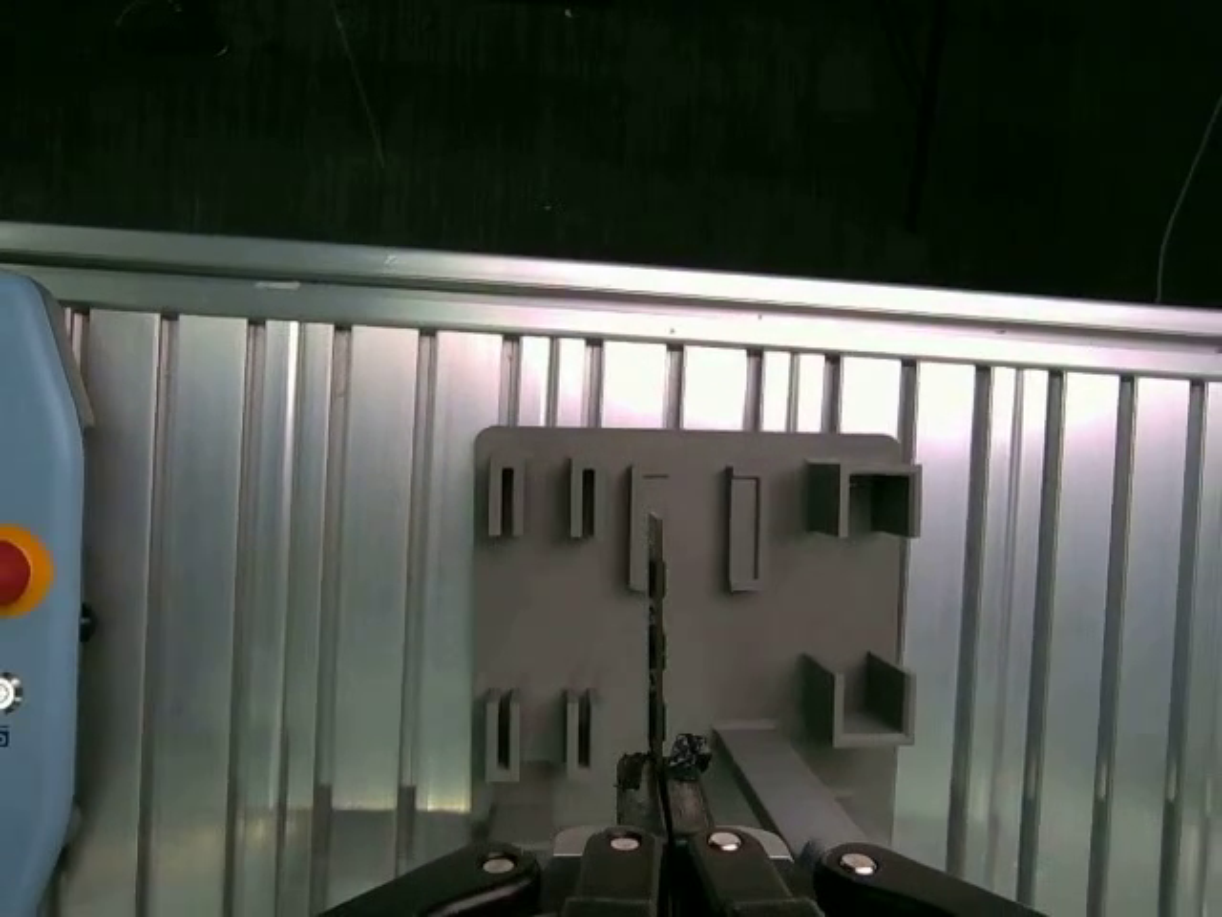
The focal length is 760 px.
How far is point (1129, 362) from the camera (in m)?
0.385
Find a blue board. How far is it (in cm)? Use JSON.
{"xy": [44, 411], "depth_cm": 30.0}
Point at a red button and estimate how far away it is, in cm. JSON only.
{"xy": [14, 564], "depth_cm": 29.1}
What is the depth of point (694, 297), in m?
0.364
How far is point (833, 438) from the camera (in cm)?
36.8
